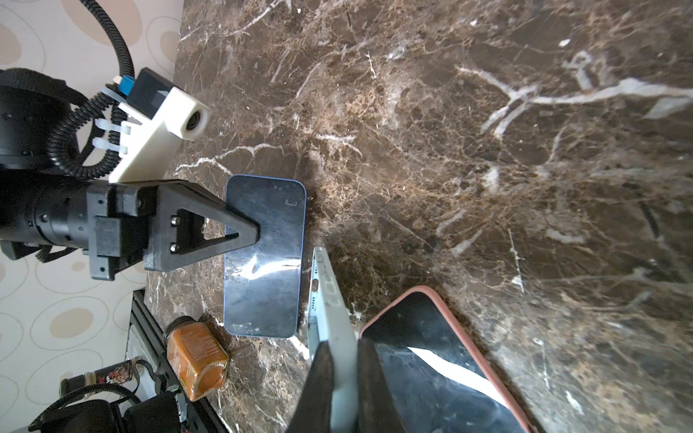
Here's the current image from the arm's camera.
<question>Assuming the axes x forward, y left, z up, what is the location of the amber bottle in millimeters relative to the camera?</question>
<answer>292, 181, -165</answer>
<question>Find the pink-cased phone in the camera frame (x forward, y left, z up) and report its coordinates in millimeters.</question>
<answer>154, -61, -87</answer>
